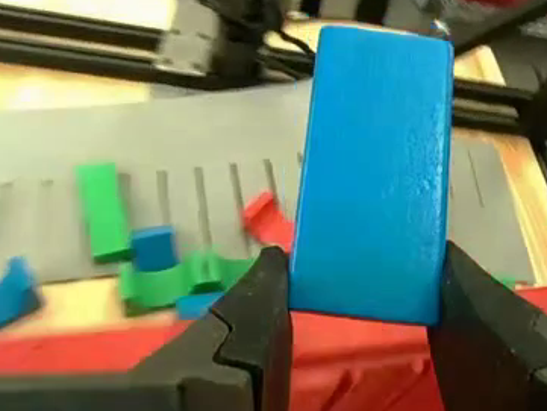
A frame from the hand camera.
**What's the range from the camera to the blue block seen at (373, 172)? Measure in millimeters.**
Close to 101 mm.

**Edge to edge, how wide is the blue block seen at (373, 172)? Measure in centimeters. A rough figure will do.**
The blue block seen at (373, 172): about 3 cm.

